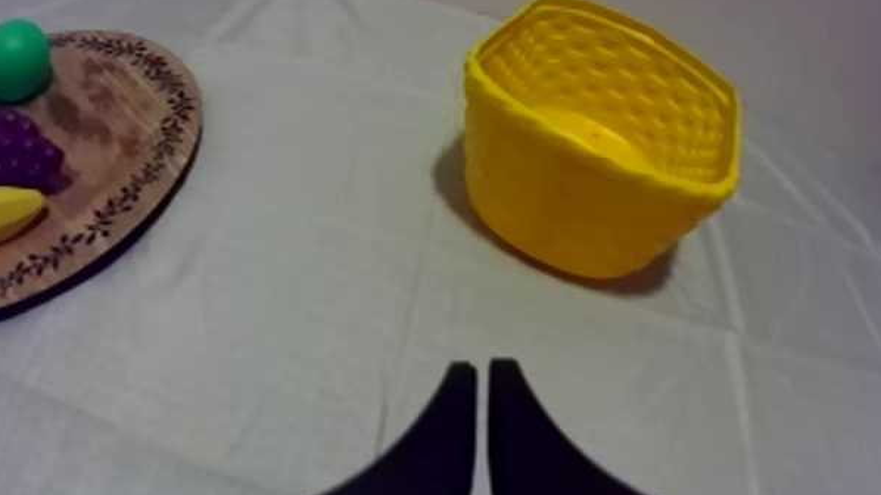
Measure the straight-line distance from the wooden board at pixel column 115, row 112 to the yellow basket at pixel column 604, row 114.
A. 200 millimeters
B. 403 millimeters
C. 100 millimeters
D. 812 millimeters
B
Would you say the yellow basket is wider than 400 millimeters?
A. No
B. Yes
A
Which has the larger depth value, the wooden board or the yellow basket?
A. the yellow basket
B. the wooden board
A
